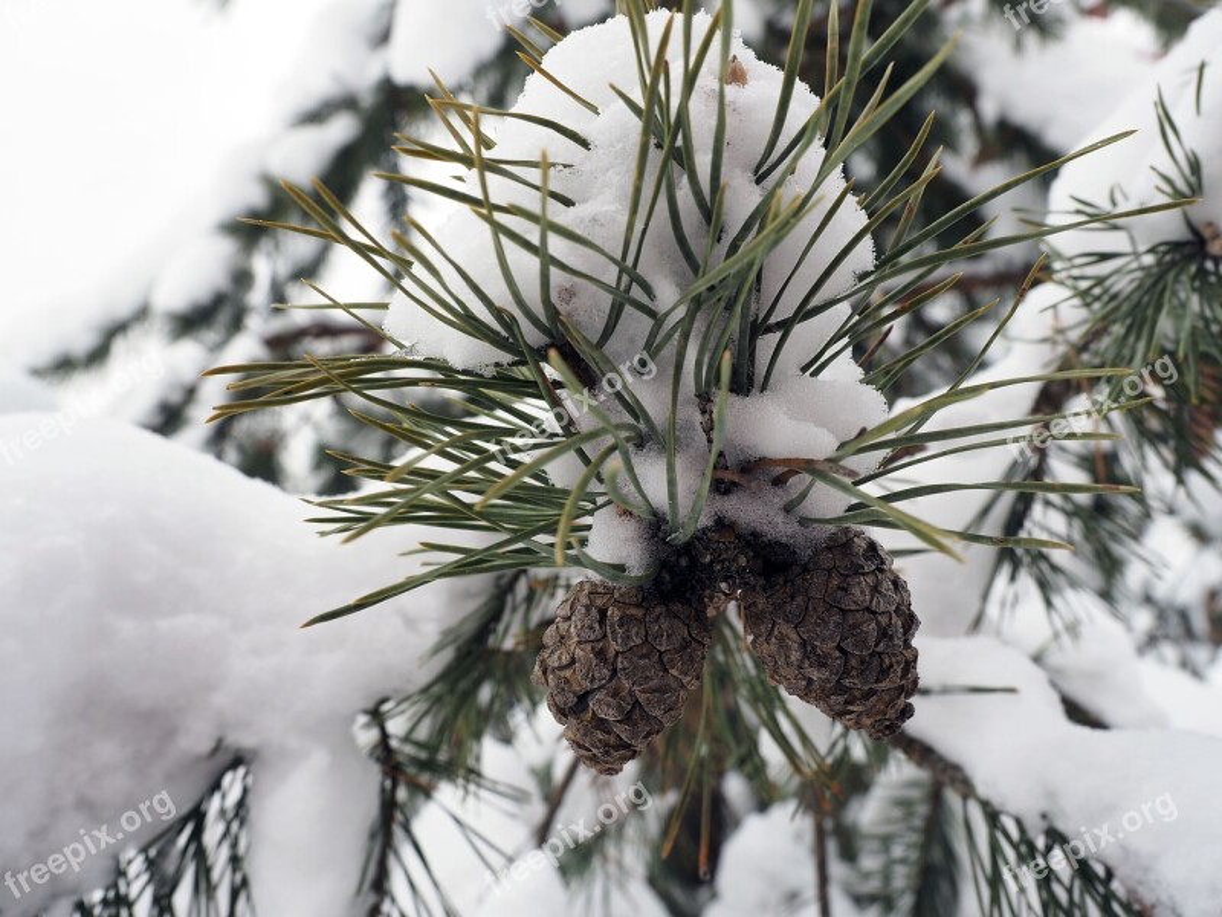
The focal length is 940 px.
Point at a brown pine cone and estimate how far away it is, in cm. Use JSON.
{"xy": [839, 633], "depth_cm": 19.3}
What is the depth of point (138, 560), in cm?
25.7
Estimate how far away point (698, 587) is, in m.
0.20
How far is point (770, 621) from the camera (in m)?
0.20
